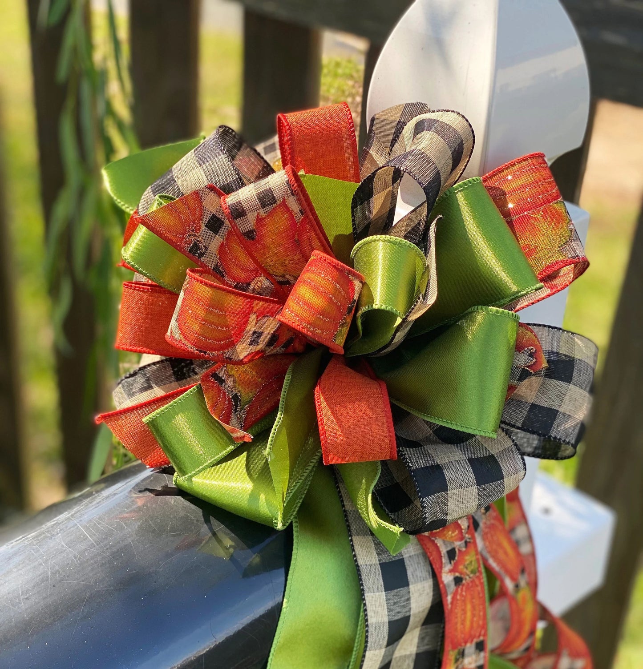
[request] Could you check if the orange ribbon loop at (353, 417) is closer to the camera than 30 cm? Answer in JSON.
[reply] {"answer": false}
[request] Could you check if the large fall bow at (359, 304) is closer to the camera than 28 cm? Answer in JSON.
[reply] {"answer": false}
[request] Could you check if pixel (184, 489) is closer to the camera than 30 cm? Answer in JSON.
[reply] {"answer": false}
